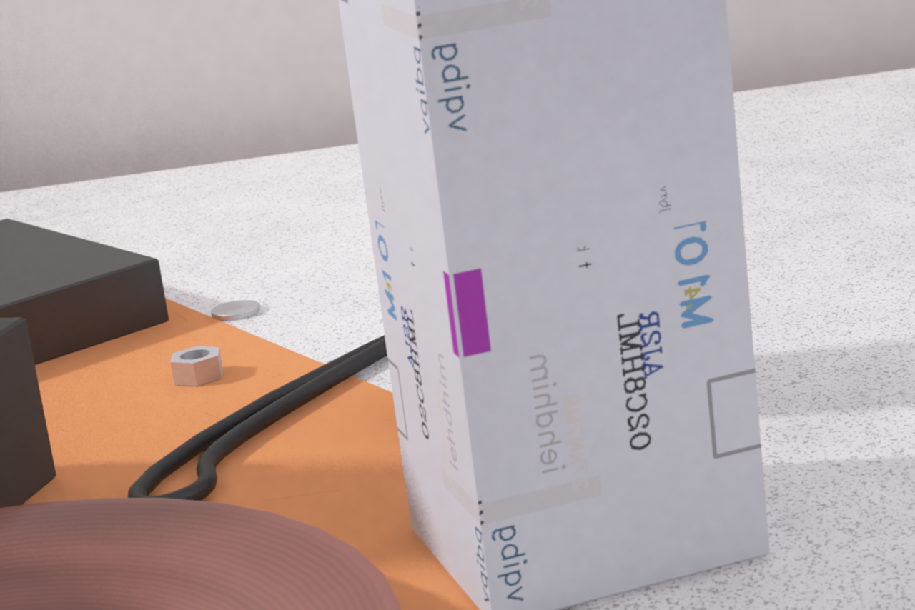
Judging from the image, how far is the surface at (x=185, y=493) from the nut at pixel (x=196, y=366)?
4.2 inches.

The coin at pixel (x=235, y=310) — depth?
28.5 inches.

In the actual world, the coin at pixel (x=235, y=310) is how far from the surface at (x=772, y=282)?
7.8 inches.

Is it the surface at (x=197, y=581) or the nut at pixel (x=196, y=366) that's farther from the camera?
The nut at pixel (x=196, y=366).

